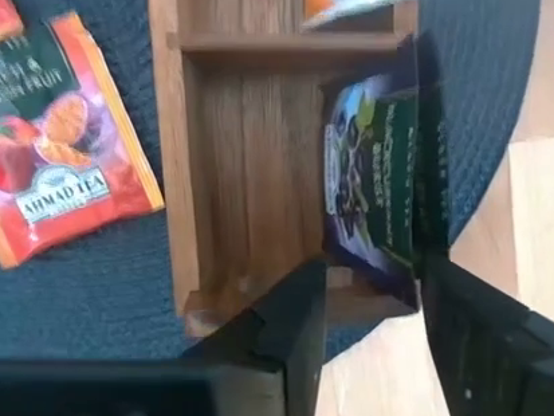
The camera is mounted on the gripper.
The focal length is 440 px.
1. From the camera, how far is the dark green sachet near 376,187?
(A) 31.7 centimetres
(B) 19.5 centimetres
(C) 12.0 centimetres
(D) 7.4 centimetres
C
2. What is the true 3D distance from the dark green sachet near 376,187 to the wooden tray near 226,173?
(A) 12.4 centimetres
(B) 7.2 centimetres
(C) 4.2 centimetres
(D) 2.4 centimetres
B
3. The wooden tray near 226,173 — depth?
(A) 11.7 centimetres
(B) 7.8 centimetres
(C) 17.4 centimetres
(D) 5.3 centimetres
C
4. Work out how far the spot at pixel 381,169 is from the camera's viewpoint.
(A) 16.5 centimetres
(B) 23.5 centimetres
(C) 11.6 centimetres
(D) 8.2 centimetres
C
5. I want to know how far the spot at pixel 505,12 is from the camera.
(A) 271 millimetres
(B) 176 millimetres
B
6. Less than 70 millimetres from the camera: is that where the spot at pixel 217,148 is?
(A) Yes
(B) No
B
